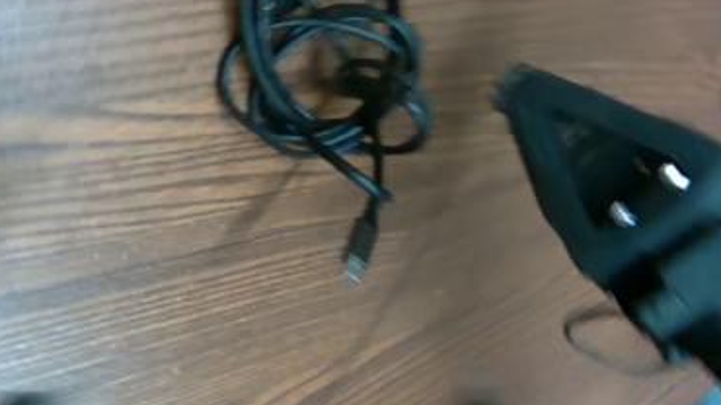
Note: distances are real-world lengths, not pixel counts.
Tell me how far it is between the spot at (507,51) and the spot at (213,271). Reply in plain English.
The vector from the spot at (507,51) to the spot at (213,271) has a length of 23.8 cm.

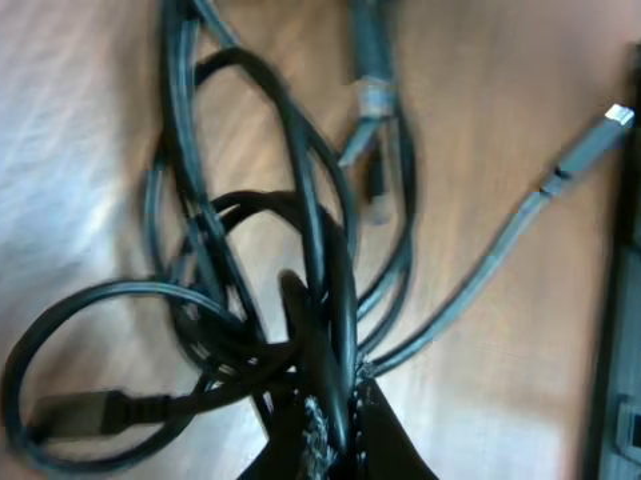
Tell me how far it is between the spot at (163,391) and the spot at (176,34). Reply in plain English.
The vector from the spot at (163,391) to the spot at (176,34) has a length of 13.5 cm.

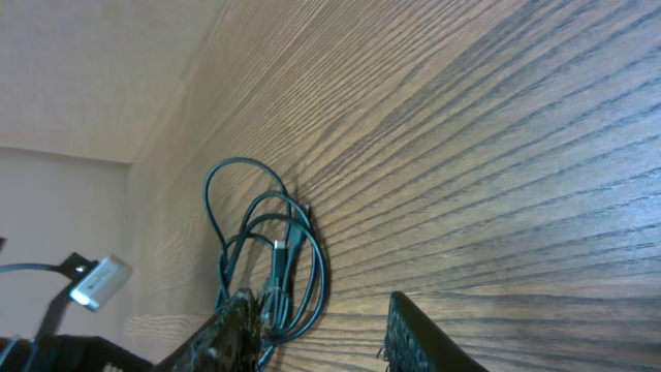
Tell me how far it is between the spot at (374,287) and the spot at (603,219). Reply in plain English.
The vector from the spot at (374,287) to the spot at (603,219) has a length of 11.6 cm.

